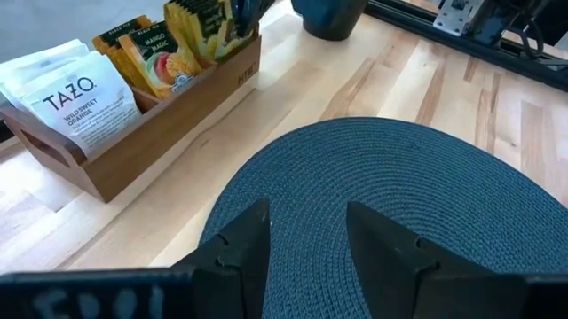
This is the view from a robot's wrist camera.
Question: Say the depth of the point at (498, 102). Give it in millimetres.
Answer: Depth: 411mm.

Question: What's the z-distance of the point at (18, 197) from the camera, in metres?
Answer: I'd estimate 0.224m.

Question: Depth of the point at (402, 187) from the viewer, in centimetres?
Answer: Approximately 28.5cm.

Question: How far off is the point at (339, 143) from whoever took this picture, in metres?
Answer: That's 0.311m.

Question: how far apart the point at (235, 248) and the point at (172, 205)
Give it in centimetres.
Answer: Approximately 19.2cm.

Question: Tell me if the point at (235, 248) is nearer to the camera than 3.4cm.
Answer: No

